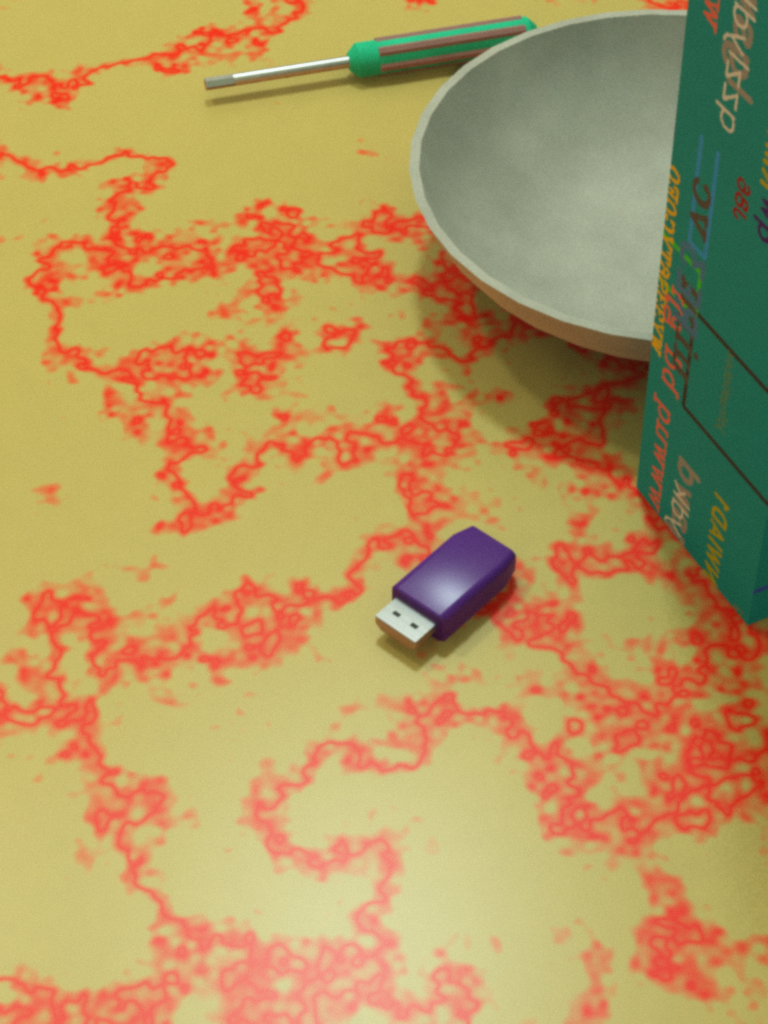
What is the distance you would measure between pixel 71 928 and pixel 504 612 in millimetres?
144

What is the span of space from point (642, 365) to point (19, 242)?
0.665 ft

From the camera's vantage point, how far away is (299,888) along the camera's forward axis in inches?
20.08

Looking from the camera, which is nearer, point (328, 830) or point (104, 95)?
point (328, 830)

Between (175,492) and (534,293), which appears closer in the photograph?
(175,492)

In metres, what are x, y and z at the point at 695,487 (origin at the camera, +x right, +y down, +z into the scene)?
(0.083, -0.007, 0.563)

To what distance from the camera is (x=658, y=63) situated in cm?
69.6

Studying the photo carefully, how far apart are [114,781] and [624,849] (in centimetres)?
12.8

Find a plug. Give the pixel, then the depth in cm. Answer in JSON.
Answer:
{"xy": [447, 588], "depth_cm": 56.1}

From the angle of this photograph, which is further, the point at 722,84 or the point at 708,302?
the point at 708,302

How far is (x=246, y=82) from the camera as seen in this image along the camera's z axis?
2.374 feet

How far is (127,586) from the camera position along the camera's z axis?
576 millimetres

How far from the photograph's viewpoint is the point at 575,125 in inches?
27.27

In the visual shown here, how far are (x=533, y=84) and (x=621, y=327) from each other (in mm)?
99

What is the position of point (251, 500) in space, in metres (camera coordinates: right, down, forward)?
(-0.037, -0.003, 0.598)

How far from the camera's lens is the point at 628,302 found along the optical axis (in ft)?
2.122

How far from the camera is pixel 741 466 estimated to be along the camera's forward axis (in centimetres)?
53.5

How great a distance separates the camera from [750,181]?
19.02 inches
